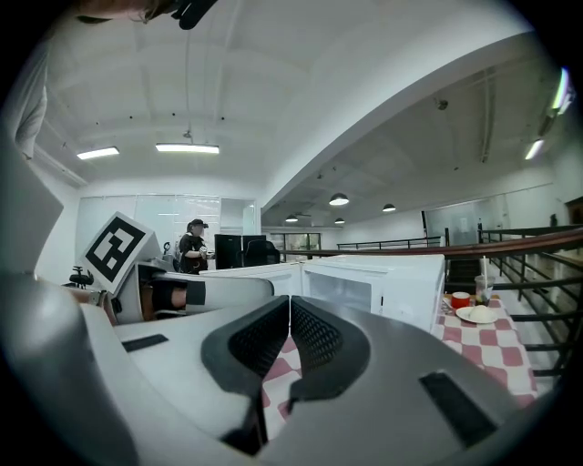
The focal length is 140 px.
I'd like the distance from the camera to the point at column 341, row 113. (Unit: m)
1.150 m
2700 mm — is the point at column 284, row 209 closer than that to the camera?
no
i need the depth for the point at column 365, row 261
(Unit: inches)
15.1 in
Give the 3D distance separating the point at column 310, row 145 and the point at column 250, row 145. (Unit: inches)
84.3 in
